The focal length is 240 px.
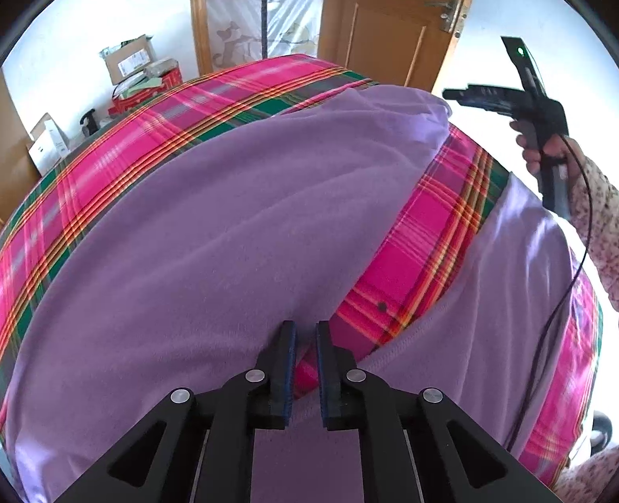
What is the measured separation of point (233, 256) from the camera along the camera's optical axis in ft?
0.449

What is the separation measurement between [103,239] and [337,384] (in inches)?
7.15

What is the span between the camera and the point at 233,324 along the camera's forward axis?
118 mm

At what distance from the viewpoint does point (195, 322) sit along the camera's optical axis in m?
0.116

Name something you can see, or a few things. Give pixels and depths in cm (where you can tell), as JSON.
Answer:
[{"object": "pink plaid bedspread", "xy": [429, 237], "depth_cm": 17.0}, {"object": "purple fleece garment", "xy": [230, 229], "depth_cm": 14.8}, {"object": "black cable", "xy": [569, 289]}]

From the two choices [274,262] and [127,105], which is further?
[127,105]

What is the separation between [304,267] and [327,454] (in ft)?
0.343

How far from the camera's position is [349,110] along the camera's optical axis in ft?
0.732

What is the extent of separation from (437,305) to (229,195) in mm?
159

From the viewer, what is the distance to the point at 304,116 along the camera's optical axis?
0.206m

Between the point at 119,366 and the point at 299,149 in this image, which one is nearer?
the point at 119,366

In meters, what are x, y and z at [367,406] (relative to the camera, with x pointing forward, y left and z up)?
(0.060, -0.017, -0.045)

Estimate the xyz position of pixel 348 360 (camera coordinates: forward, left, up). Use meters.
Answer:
(0.088, -0.015, -0.042)

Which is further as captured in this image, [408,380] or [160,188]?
[160,188]

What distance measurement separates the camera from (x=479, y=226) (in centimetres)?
18.3

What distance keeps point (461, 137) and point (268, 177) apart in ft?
0.884

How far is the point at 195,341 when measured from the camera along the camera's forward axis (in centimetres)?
11.1

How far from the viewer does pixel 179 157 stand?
0.542 ft
